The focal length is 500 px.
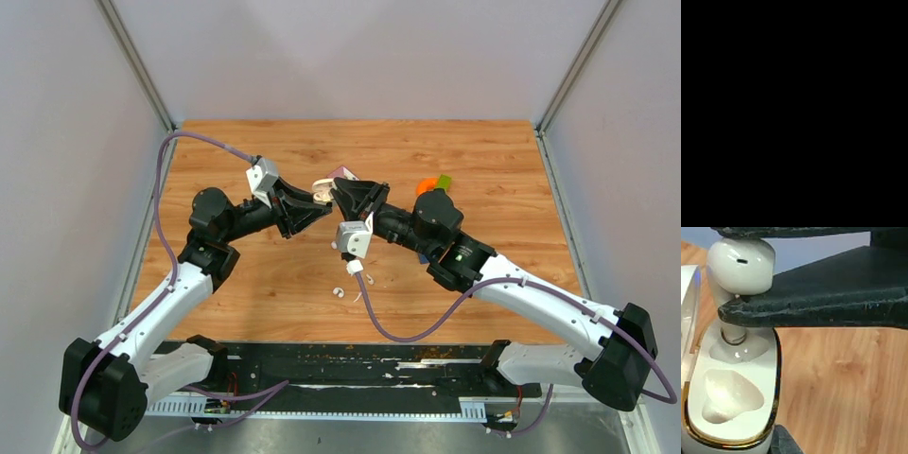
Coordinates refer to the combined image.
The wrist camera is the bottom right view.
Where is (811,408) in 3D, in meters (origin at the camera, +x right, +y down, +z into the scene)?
(0.019, 0.082, 0.602)

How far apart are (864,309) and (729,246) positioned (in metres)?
0.038

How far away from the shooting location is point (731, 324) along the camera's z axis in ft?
0.426

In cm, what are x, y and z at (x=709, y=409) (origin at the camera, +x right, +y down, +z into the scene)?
(-2.0, 1.6, 11.3)

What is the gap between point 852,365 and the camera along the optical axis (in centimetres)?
68.5

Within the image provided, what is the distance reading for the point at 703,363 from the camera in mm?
123

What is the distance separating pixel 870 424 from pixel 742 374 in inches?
19.87

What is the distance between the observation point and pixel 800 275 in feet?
0.464

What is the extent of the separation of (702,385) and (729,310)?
0.85 inches

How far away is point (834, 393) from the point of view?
63.3 centimetres

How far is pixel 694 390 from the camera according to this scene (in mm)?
116

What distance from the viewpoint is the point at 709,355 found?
0.125 m

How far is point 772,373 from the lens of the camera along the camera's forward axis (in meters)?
0.125

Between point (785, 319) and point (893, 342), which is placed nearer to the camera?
point (785, 319)

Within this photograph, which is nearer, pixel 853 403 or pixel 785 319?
pixel 785 319
